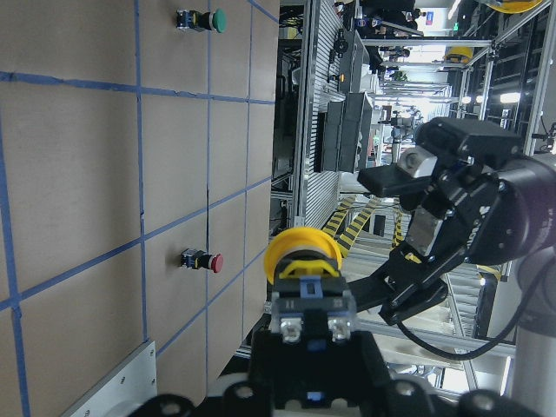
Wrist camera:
The estimated depth of pixel 6,334 from the camera is 44.5 cm.
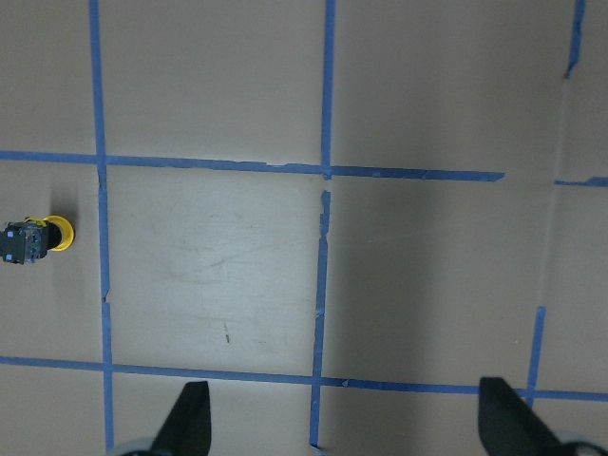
The estimated depth of pixel 200,210 from the camera is 47.6 cm.
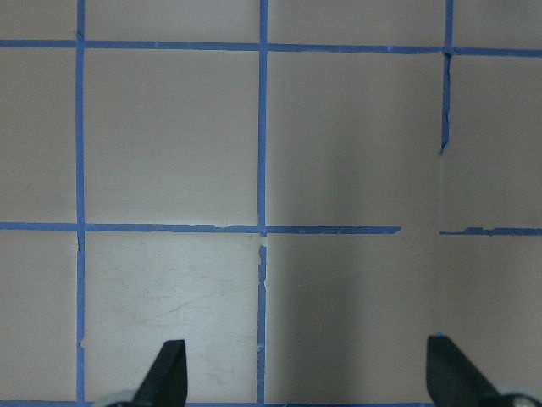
The estimated depth of pixel 410,247 from the camera is 52.7 cm.
